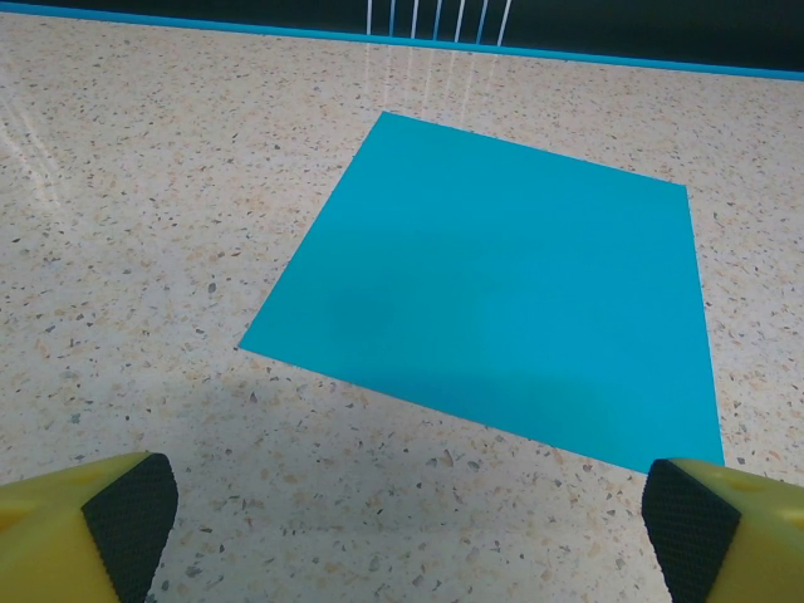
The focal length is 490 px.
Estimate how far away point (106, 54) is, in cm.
32.5
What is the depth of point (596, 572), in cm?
15.4
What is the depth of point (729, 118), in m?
0.348
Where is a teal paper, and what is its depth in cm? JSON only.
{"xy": [504, 285], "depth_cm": 22.6}
